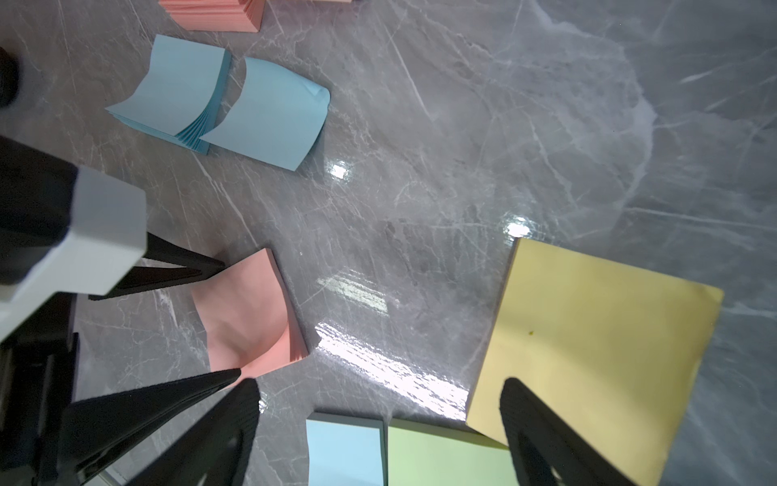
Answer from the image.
If the green page at pixel x=435, y=456 and the blue page at pixel x=271, y=125 were both pushed leftward across the camera's view, which of the green page at pixel x=435, y=456 or the blue page at pixel x=271, y=125 would be in the lead? the blue page
Which direction should a lid resting on the blue page at pixel x=271, y=125 be shifted in the image to cover the green page at pixel x=435, y=456 instead, left or right? right
